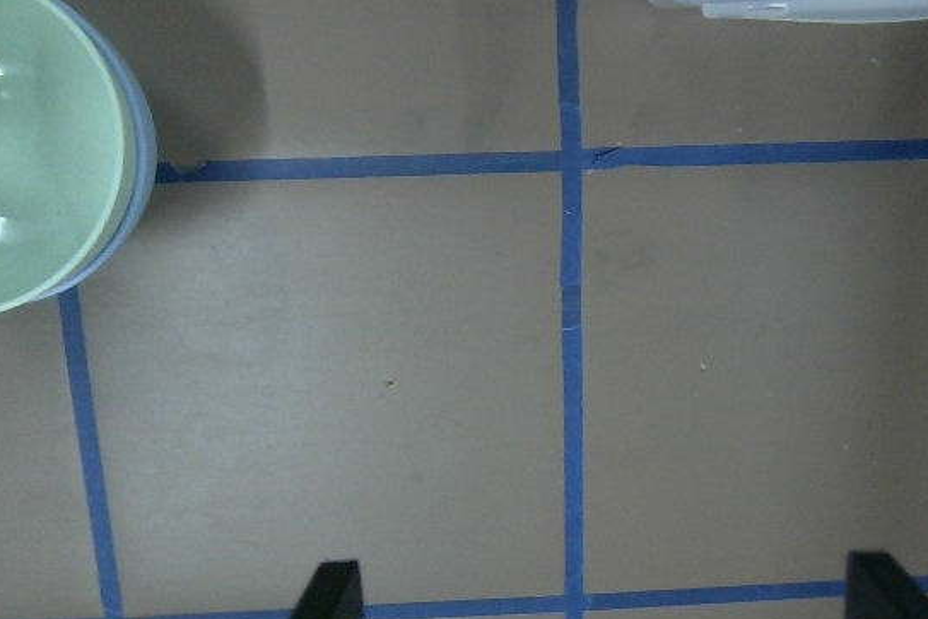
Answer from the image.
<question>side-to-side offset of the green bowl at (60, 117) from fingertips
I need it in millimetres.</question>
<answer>About 226 mm to the left, I think.</answer>
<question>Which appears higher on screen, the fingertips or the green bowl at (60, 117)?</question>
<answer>The green bowl at (60, 117) is higher in the photo.</answer>
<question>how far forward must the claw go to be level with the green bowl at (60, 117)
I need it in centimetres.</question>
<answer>21 cm ahead.</answer>
